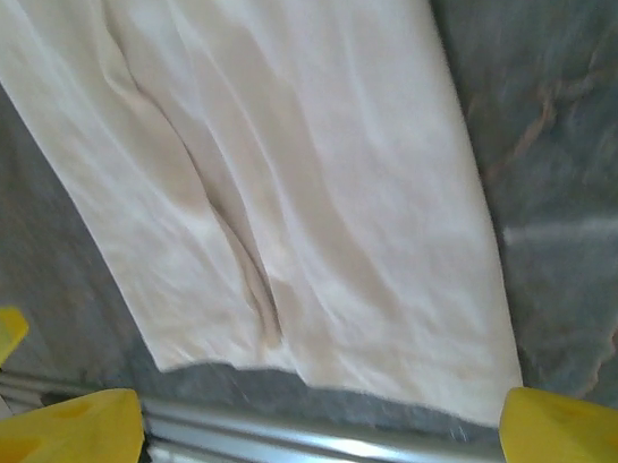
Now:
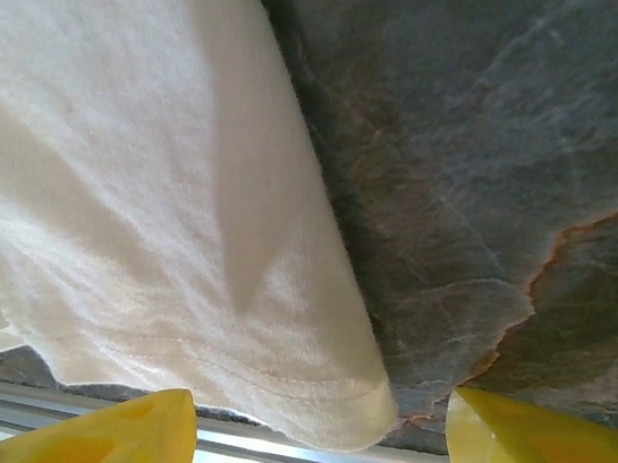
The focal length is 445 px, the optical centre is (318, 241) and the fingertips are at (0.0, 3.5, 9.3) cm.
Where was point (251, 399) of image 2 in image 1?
[441, 394]
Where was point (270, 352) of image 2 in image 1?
[460, 363]
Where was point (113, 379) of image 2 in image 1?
[344, 383]
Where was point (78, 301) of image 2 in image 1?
[340, 333]
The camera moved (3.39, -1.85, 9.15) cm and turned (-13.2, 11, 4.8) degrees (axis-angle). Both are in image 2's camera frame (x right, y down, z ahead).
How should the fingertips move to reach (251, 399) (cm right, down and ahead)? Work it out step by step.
Match in image 1: (441, 394)
Lens distortion: small
Corrected for the turn = (441, 394) rotated by (13.2, -11, -4.8) degrees = (356, 276)
Shift in y = 276 - 399 = -123 px
Pixels from centre = 276 - 241 = 35 px
Depth = (focal length * move down - pixels from centre * move ahead) / shift = (445 * (-1.85) - 35 * 9.15) / (-123) = (-823.25 - 320.25) / (-123) = -1143.5 / (-123) = 9.3 cm
Right of the camera = (x - centre x) * depth / focal length = (251 - 318) * 9.3 / 445 = -1.4 cm
Down from the camera = (y - centre y) * depth / focal length = (399 - 241) * 9.3 / 445 = 3.3 cm
From the fingertips = (right, down, depth) - fingertips = (-1.4, 3.3, 9.3) - (0.0, 3.5, 9.3) = (-1.4, -0.2, 0.0) cm
Would the fingertips close on that exact spot? yes
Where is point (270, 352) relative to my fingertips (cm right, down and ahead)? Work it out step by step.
Match in image 1: (460, 363)
Lens distortion: small
Corrected for the turn = (460, 363) rotated by (13.2, -11, -4.8) degrees = (372, 247)
Shift in y = 247 - 352 = -105 px
Pixels from centre = 247 - 241 = 6 px
Depth = (focal length * move down - pixels from centre * move ahead) / shift = (445 * (-1.85) - 6 * 9.15) / (-105) = (-823.25 - 54.9) / (-105) = -878.15 / (-105) = 8.4 cm
Right of the camera = (x - centre x) * depth / focal length = (270 - 318) * 8.4 / 445 = -0.9 cm
Down from the camera = (y - centre y) * depth / focal length = (352 - 241) * 8.4 / 445 = 2.1 cm
From the fingertips = (right, down, depth) - fingertips = (-0.9, 2.1, 8.4) - (0.0, 3.5, 9.3) = (-0.9, -1.4, -0.9) cm
Would the fingertips close on that exact spot? maybe
